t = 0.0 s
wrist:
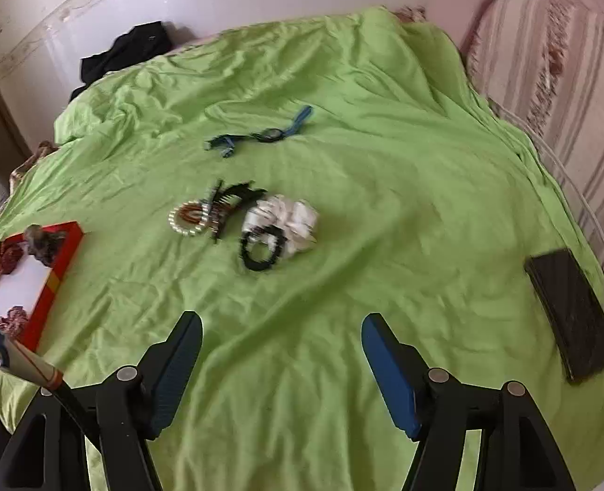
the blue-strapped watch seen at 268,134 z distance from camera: 51.0 cm
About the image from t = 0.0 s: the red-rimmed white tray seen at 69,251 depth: 36.1 cm
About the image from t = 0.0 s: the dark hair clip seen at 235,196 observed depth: 38.3 cm
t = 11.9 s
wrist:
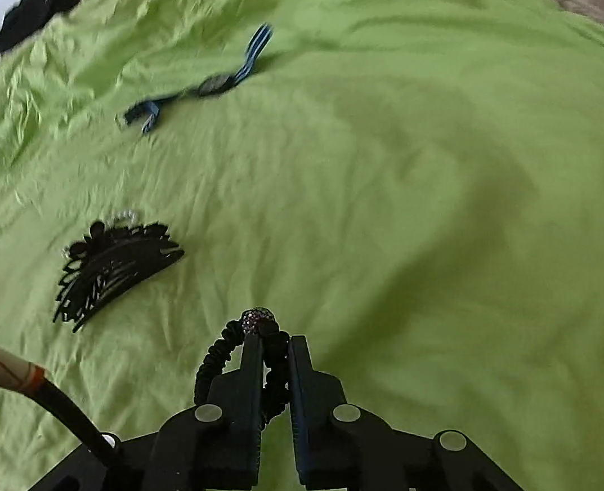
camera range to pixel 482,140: 20.9 cm
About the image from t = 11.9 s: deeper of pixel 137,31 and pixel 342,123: pixel 137,31
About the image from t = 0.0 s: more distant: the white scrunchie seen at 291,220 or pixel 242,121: pixel 242,121
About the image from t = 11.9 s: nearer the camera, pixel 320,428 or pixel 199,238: pixel 320,428
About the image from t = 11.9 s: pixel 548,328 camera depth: 13.3 cm
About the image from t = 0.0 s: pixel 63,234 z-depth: 36.4 cm
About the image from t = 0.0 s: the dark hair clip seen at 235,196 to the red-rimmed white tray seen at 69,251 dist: 30.2 cm
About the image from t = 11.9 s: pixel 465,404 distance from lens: 12.9 cm
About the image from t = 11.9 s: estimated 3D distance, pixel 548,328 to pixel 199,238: 22.0 cm
